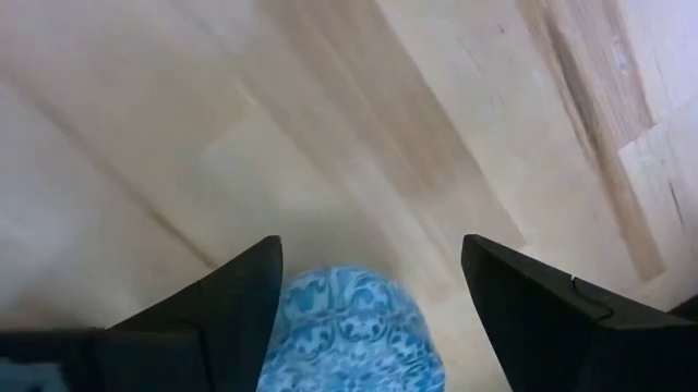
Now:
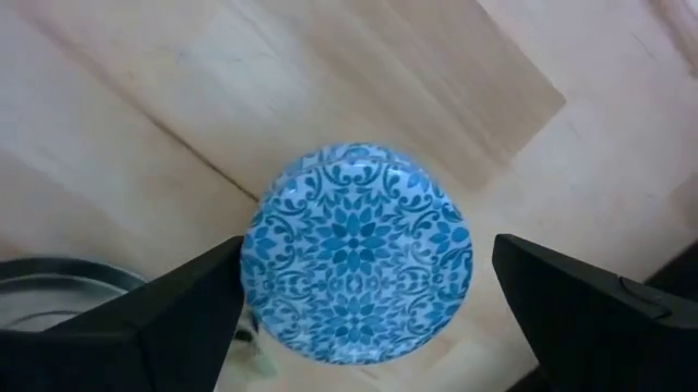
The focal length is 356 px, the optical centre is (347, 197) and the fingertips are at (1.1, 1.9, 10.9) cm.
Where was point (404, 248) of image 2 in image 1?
[393, 390]
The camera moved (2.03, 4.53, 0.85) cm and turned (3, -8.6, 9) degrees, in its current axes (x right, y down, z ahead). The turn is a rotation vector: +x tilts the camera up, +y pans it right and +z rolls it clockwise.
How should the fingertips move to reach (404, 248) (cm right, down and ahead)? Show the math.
Match in image 1: (393, 390)
Lens distortion: small
Without the rotation = (393, 390) rotated by (-3, 8.6, -9) degrees = (485, 408)
Disparity in y = 408 - 248 = 160 px
Pixels from centre = 408 - 197 = 211 px
Depth = (focal length * move down - pixels from centre * move ahead) / disparity = (356 * 4.53 - 211 * 0.85) / 160 = (1612.68 - 179.35) / 160 = 1433.33 / 160 = 9.0 cm
Right of the camera = (x - centre x) * depth / focal length = (404 - 347) * 9.0 / 356 = 1.4 cm
Down from the camera = (y - centre y) * depth / focal length = (248 - 197) * 9.0 / 356 = 1.3 cm
Offset = (right, down, depth) - fingertips = (1.4, 1.3, 9.0) - (1.1, 1.9, 10.9) = (0.3, -0.6, -1.9) cm
If I closed now, would that point be between the fingertips? maybe
